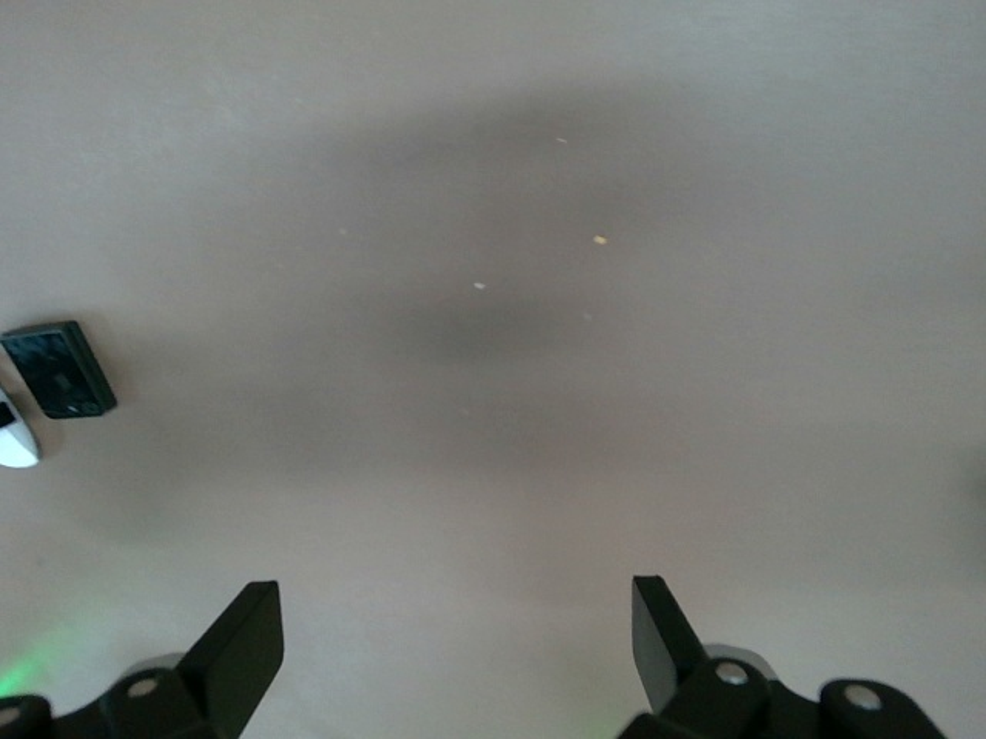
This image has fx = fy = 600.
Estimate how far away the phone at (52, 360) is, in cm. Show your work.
True size ≈ 8.5 cm
Edges: (35, 326), (81, 416)
Size in the image = √((81 − 35)² + (416 − 326)²) = 101 px
Depth = focal length × true size ÷ size in the image = 600 × 8.5 ÷ 101 = 50.5 cm
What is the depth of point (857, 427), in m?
0.371
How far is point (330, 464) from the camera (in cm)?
49.3
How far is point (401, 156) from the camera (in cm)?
36.5
